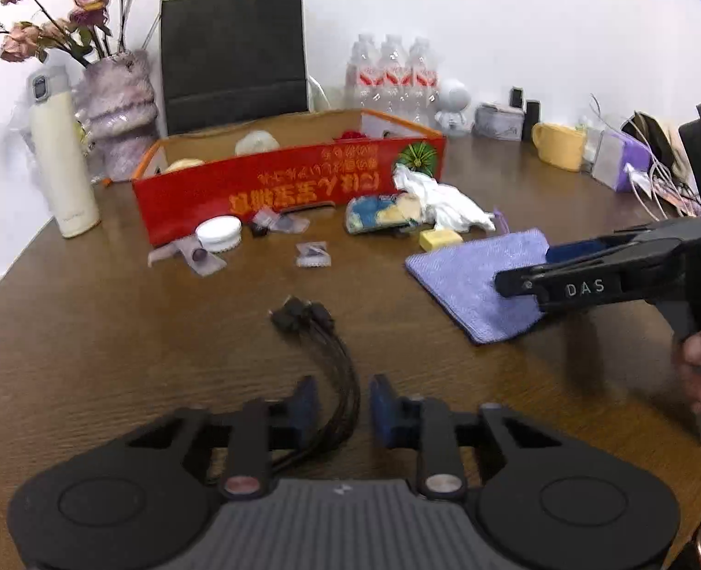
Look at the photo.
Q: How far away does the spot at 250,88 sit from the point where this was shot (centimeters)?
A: 50.6 cm
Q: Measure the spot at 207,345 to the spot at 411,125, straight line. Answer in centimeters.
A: 36.3 cm
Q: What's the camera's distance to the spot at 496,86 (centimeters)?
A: 72.4 cm
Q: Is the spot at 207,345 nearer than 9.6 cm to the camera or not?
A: No
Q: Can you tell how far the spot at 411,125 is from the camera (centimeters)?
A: 40.8 cm
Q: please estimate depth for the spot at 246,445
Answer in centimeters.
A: 7.1 cm
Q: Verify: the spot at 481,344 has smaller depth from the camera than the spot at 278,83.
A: Yes
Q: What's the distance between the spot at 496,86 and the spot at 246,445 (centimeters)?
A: 94.5 cm
